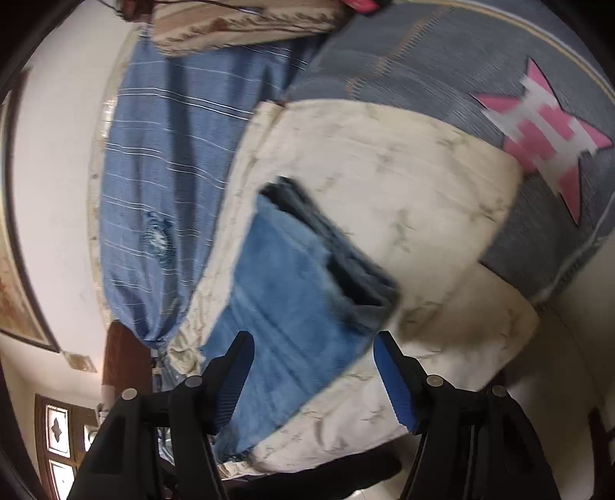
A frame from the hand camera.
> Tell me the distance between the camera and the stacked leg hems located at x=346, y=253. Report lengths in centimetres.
Somewhere near 15.6cm.
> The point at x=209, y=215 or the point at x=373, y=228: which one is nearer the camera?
the point at x=373, y=228
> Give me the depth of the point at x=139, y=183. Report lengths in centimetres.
Maybe 46.1cm.
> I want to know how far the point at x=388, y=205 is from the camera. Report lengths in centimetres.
Close to 13.6cm.
